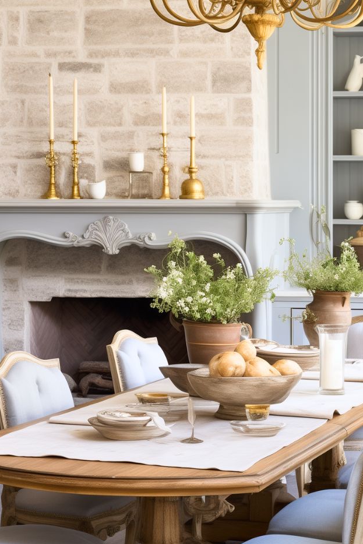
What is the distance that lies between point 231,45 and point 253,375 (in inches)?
124

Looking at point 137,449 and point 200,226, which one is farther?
point 200,226

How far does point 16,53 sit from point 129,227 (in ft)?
3.85

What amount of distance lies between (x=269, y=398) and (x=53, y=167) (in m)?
3.11

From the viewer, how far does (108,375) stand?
629cm

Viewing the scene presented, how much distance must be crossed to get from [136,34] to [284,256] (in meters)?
1.50

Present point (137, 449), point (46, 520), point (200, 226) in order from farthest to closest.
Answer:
1. point (200, 226)
2. point (46, 520)
3. point (137, 449)

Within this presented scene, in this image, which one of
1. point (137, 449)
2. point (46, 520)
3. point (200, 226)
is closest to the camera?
point (137, 449)

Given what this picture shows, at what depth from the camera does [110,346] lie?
3932mm

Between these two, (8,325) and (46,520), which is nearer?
(46,520)

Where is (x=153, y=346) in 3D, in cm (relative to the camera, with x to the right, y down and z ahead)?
(-11, 28, 422)

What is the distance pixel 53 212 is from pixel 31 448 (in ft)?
10.2

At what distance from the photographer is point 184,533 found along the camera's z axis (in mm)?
3382

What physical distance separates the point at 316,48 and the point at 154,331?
1.89 meters

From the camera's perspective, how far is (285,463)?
8.57ft

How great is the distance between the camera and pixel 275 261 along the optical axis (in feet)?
19.7

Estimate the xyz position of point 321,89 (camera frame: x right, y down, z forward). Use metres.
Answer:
(0.81, -1.04, 6.30)

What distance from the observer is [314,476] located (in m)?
4.11

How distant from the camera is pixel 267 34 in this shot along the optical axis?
10.6 feet

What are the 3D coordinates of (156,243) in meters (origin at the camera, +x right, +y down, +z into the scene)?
(-0.13, -0.15, 5.72)

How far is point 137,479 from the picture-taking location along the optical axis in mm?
2456

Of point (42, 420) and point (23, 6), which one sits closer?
point (42, 420)

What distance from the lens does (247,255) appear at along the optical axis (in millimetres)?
5613
